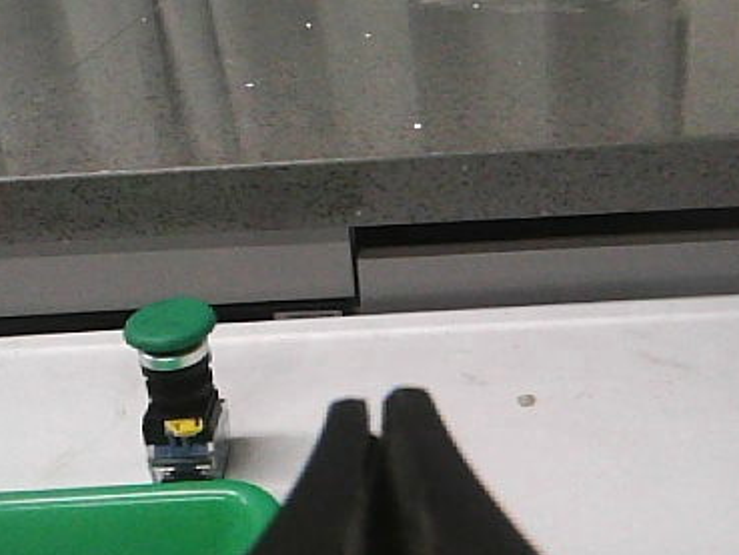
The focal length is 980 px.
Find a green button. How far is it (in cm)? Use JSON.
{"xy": [165, 327], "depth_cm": 41.1}
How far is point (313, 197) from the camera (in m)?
0.529
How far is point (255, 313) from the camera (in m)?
0.573
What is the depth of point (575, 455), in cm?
43.5
